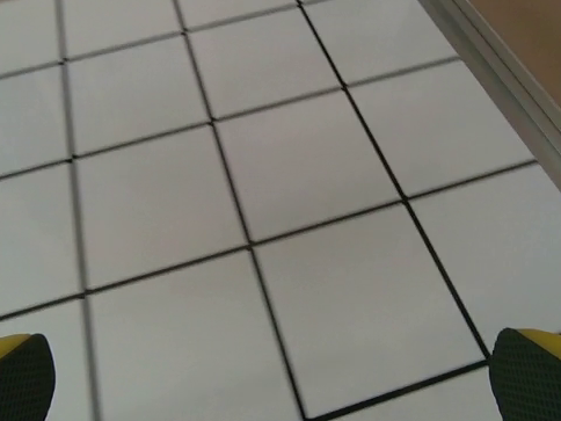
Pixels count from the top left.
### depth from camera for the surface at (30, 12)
about 0.384 metres

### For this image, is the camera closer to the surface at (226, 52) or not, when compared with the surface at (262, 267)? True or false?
false

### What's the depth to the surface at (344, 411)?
about 0.232 metres

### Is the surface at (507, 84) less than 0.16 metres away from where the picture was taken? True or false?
false

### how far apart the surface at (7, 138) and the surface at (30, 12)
about 0.142 metres

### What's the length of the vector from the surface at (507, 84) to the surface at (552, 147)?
about 0.060 metres

